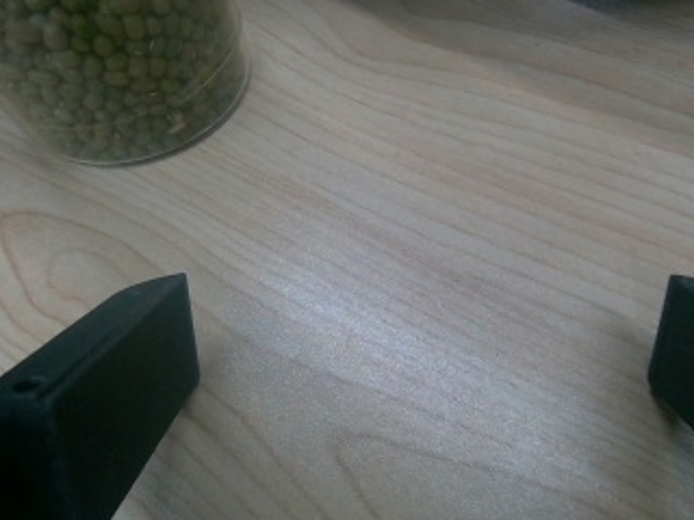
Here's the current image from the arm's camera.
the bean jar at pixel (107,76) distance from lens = 3.7 inches.
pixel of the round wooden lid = Not in view.
